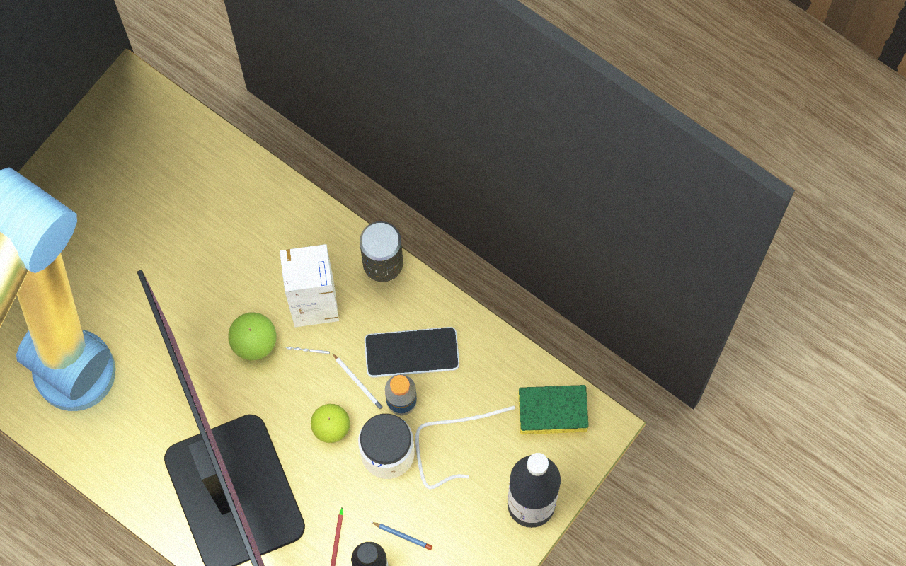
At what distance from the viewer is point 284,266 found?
3.177m

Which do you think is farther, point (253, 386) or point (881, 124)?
point (881, 124)

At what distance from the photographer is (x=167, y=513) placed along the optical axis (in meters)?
3.266

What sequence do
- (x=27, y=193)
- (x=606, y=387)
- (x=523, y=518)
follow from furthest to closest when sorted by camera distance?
(x=606, y=387) > (x=523, y=518) > (x=27, y=193)

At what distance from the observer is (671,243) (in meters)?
3.308

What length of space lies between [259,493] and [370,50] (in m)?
0.779

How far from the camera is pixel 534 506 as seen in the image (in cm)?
309.6

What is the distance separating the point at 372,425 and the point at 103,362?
0.438 metres

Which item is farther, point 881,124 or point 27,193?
point 881,124

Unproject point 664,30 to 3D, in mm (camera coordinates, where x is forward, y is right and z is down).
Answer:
(4252, 436, -520)

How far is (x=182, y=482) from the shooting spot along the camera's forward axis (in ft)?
10.731

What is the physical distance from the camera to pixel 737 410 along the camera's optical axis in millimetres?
4013

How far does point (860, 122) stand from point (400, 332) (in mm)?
1306

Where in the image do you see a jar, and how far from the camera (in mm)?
[386,446], 3185 mm

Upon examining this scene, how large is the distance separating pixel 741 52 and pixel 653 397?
75.7 cm

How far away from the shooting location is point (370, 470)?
128.30 inches

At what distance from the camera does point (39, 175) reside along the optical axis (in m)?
3.436

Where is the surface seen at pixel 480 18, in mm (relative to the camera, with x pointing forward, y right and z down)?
(3046, 40, -389)
